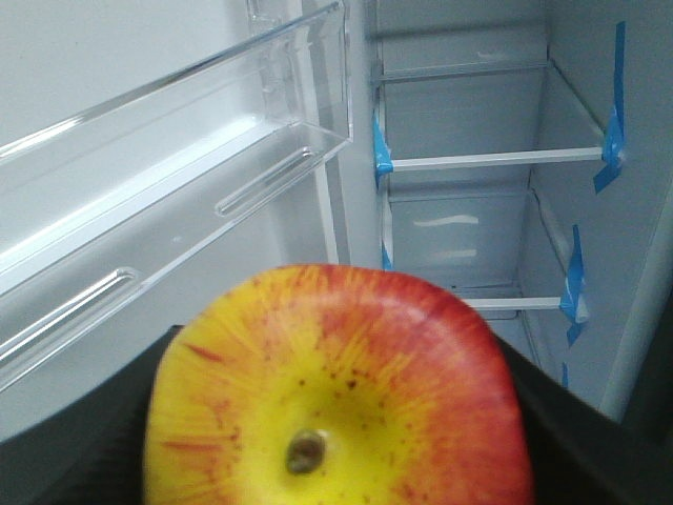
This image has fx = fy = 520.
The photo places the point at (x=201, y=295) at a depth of 37.9 cm.
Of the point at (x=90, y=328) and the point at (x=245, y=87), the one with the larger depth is the point at (x=245, y=87).
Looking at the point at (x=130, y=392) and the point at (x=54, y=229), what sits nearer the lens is the point at (x=130, y=392).
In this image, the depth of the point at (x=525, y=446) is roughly 7.5 cm.
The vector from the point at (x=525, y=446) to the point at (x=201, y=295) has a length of 32.9 cm.
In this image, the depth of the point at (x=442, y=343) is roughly 8.3 cm.
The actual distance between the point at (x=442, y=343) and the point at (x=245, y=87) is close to 27.8 cm.
